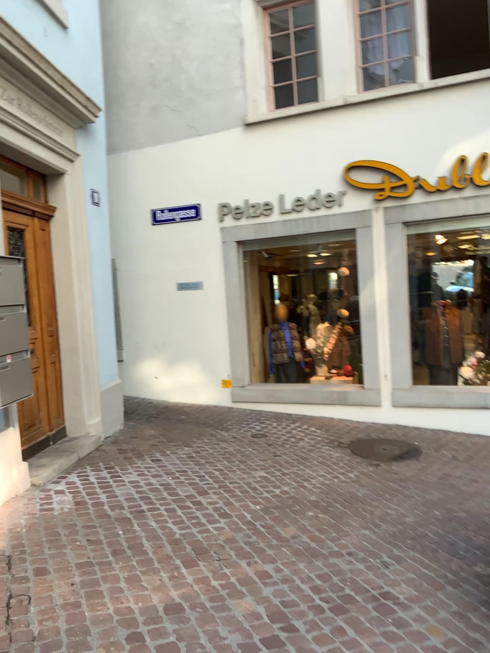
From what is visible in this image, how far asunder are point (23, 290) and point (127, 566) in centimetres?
186

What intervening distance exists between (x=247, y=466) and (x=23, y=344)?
220cm

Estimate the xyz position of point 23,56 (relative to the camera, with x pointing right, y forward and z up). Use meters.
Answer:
(-1.66, 4.07, 2.00)

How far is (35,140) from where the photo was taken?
4.35 m

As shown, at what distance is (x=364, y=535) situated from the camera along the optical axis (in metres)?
3.48

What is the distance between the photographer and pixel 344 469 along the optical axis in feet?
16.0

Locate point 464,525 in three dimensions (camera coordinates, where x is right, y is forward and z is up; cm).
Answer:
(150, 376, -138)

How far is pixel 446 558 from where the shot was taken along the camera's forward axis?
3.23m

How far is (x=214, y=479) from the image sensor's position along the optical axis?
438 centimetres

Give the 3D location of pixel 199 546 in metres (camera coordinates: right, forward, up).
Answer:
(-0.27, 3.19, -1.29)

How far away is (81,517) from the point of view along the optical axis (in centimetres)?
350

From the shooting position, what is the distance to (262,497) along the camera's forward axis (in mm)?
4055

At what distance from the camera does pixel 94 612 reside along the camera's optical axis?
2.48 meters

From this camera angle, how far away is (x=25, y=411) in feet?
14.9

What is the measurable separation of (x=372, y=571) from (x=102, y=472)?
230cm

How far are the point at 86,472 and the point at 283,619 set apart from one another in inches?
92.2

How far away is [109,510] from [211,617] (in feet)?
4.51
